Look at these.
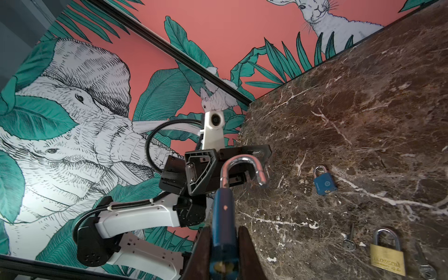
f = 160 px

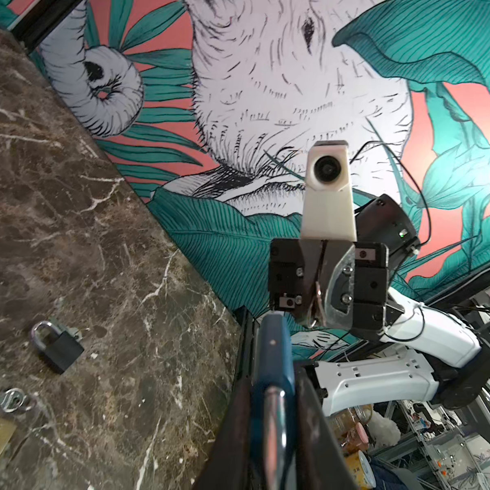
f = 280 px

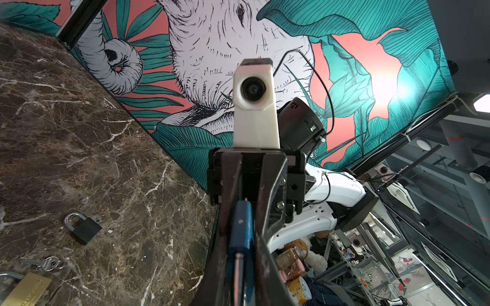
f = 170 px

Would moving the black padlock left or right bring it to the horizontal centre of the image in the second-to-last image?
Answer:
right
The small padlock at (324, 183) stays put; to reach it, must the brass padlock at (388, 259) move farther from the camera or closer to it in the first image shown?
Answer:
farther
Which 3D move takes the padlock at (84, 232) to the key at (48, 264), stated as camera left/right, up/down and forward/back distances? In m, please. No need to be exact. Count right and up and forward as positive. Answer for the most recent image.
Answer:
-0.01, -0.02, -0.04
